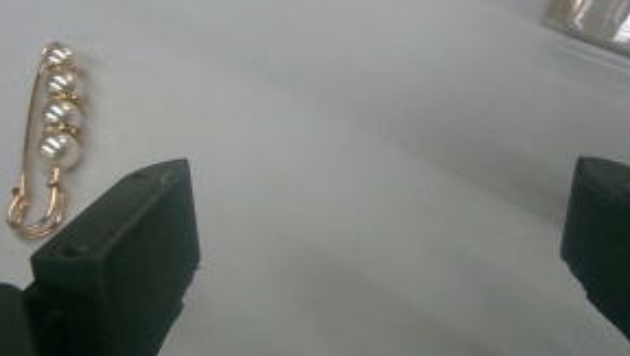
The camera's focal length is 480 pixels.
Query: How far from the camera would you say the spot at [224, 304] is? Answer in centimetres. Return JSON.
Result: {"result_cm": 12.7}
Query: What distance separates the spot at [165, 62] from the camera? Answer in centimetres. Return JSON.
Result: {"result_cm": 17.3}
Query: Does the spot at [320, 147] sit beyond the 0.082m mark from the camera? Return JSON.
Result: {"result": true}
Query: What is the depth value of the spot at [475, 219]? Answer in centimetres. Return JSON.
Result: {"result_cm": 13.0}
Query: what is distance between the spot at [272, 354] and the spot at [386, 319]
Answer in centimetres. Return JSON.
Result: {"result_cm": 3.0}
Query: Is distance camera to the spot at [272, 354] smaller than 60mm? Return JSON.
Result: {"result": false}
